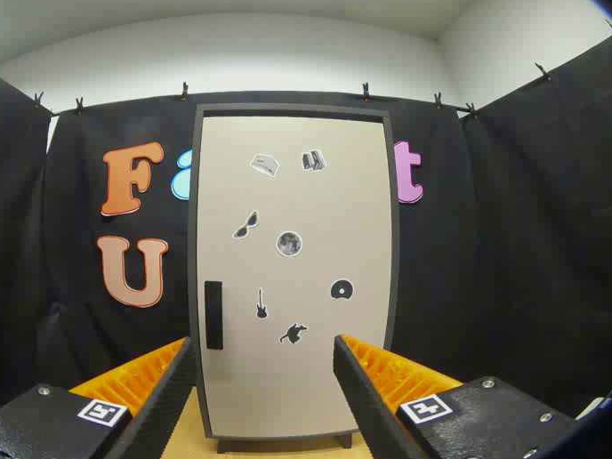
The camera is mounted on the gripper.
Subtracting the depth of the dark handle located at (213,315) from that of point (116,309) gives 0.452 m.
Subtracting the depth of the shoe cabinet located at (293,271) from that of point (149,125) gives 0.495 m.
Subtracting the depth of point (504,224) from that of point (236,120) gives -0.521 m.
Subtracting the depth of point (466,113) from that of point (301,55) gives 0.325 m.
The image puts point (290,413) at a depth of 0.490 m.
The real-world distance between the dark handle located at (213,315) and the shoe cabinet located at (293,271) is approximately 0.159 m.
